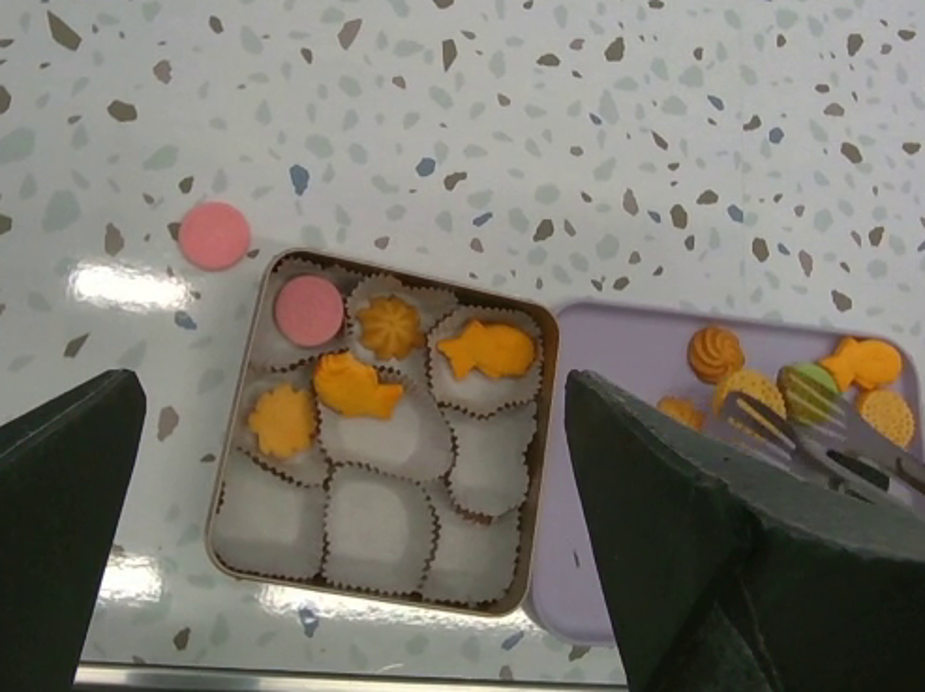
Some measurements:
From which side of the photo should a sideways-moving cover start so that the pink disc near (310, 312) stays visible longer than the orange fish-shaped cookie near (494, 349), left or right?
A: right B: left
A: right
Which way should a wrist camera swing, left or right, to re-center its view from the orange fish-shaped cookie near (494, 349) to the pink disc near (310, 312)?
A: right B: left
B: left
